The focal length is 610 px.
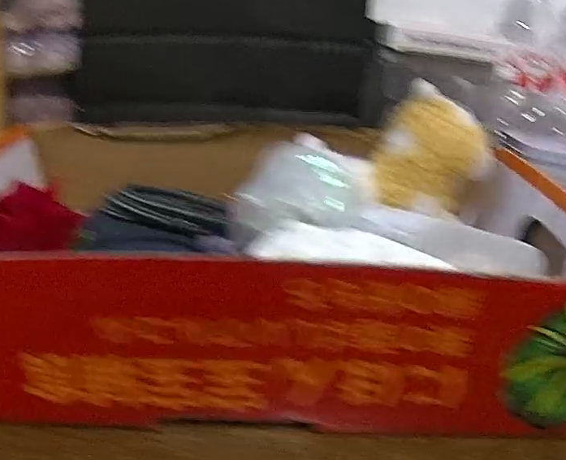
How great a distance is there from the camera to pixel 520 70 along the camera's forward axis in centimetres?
54.8

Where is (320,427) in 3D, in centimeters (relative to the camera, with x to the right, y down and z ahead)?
(1.3, 7.1, 20.8)

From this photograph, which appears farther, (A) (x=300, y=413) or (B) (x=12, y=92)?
(B) (x=12, y=92)

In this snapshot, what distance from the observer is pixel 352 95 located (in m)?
0.506

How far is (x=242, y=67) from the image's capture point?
507mm

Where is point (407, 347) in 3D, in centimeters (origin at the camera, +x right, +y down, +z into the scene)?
(4.1, 3.8, 19.4)

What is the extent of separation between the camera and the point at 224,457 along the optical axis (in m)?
0.197

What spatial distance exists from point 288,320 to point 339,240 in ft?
0.229

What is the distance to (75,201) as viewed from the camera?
0.408 meters

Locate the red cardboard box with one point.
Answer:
(187, 359)

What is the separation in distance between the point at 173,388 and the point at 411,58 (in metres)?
0.362

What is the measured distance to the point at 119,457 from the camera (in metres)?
0.194

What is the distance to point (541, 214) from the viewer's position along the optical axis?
318mm

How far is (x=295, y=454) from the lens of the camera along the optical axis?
7.87 inches

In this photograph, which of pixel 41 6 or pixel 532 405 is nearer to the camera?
pixel 532 405

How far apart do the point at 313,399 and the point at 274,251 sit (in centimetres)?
7.8

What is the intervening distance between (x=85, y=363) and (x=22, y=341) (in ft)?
0.078

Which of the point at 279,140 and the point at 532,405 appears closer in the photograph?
the point at 532,405
